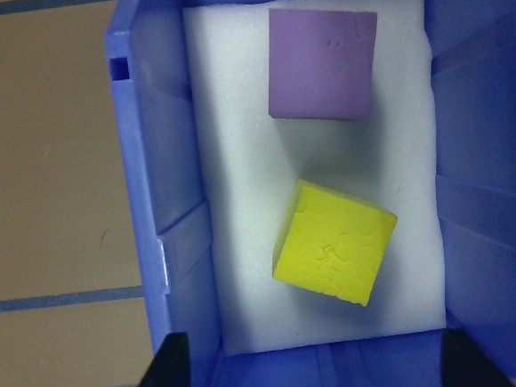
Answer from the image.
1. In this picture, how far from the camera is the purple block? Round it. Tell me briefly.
Looks like 23 cm.
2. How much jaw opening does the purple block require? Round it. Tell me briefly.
About 6 cm across.
